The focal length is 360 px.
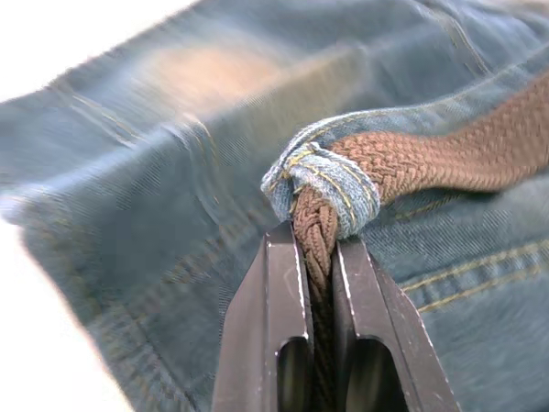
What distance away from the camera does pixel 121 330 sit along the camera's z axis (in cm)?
13.8

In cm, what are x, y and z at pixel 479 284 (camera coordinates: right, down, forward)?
(6.5, 2.5, 11.2)

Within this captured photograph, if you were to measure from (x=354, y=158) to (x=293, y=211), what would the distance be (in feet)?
0.08

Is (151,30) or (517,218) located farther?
(151,30)

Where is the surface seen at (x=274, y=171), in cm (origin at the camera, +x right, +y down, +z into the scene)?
(0.0, -0.9, 9.4)

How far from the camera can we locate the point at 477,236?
0.362 ft

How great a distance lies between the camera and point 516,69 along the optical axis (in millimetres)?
164

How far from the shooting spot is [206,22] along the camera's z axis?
0.29 m

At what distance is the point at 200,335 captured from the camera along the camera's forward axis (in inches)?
5.26

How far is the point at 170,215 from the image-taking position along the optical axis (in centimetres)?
17.3

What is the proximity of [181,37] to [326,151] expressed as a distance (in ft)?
0.77

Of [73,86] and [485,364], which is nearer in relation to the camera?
[485,364]

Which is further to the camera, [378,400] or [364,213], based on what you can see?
[364,213]

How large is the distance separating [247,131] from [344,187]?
129 millimetres

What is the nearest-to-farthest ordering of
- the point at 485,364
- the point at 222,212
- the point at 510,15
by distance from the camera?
the point at 485,364
the point at 222,212
the point at 510,15

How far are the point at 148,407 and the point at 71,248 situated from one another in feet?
0.27

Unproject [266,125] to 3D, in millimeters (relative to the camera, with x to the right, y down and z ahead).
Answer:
(-5, -45, 202)

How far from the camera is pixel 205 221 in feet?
0.56

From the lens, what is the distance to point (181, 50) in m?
0.27

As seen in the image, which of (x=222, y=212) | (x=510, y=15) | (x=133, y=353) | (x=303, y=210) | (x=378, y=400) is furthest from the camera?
(x=510, y=15)

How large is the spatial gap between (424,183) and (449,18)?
7.87 inches

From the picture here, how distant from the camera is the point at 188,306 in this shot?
0.465 ft

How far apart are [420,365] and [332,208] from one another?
0.04 metres
